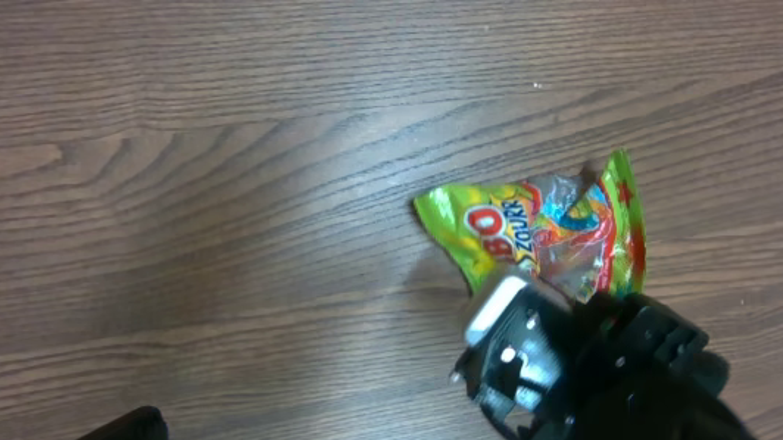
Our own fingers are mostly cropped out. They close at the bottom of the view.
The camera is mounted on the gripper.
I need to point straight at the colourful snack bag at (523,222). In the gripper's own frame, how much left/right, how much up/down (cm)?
7.8 to the right and 5.0 down

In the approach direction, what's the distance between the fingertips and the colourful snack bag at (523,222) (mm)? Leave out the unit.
249

